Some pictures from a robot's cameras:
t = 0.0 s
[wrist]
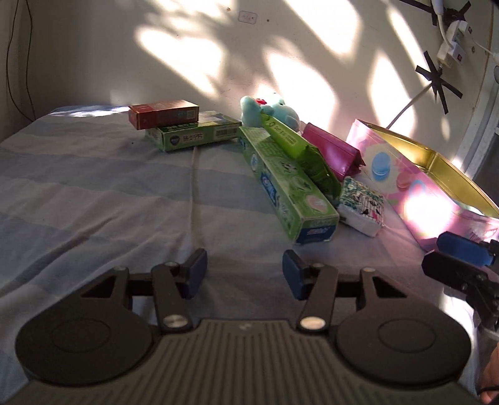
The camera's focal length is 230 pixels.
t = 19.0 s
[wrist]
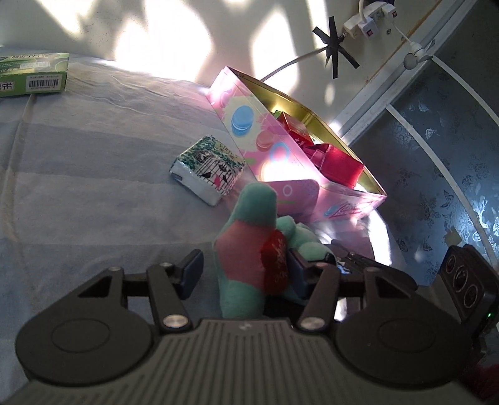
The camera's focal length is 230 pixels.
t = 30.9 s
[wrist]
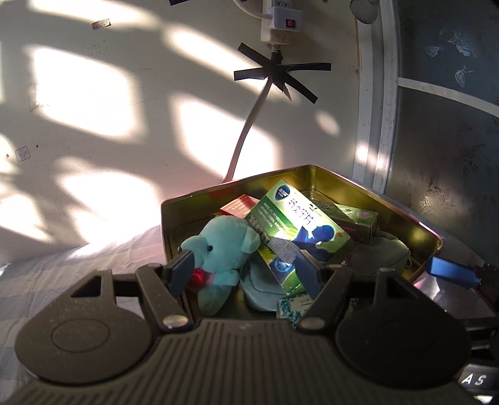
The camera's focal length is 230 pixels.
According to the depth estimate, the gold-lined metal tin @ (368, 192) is 32.7 cm from the camera.
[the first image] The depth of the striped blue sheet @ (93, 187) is 19.9 cm.
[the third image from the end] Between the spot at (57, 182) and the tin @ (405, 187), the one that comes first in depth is the spot at (57, 182).
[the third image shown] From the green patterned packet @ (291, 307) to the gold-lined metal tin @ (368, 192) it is 23.5 cm.
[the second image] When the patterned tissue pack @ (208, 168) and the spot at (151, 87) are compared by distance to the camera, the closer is the patterned tissue pack @ (208, 168).
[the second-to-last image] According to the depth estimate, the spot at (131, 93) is 26.1 cm from the camera.
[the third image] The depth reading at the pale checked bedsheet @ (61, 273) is 30.3 cm.
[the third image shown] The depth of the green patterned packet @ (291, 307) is 18.2 cm.
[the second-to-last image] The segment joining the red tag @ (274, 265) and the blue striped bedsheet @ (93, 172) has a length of 15.3 cm.
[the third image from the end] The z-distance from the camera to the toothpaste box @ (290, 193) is 19.8 cm.
